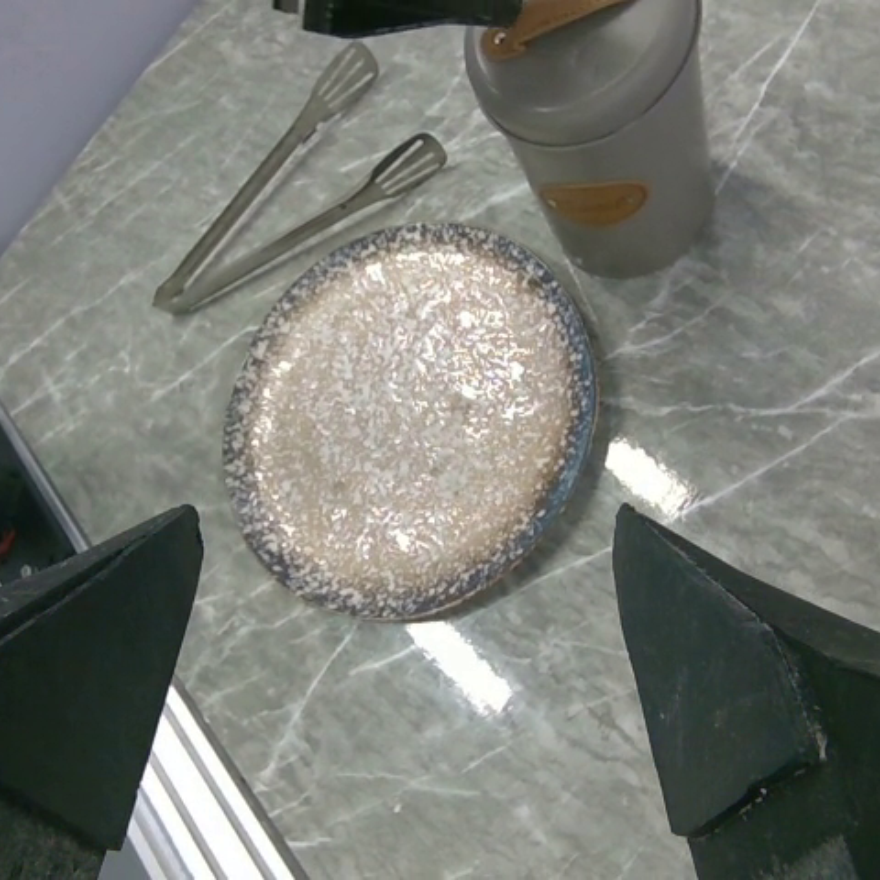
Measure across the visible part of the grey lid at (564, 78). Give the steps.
Actual size ≈ 9.6 cm
Opposite edges: (476, 93), (686, 58)
Size in the image = √((686 − 476)² + (93 − 58)²) = 213 px
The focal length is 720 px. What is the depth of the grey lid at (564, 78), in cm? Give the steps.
Depth = focal length × actual size / size in the image = 720 × 9.6 / 213 = 32.5 cm
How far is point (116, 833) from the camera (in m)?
0.112
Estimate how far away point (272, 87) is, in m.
0.650
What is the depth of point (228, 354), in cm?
58.3
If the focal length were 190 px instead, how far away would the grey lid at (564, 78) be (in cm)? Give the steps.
Depth = focal length × actual size / size in the image = 190 × 9.6 / 213 = 8.6 cm
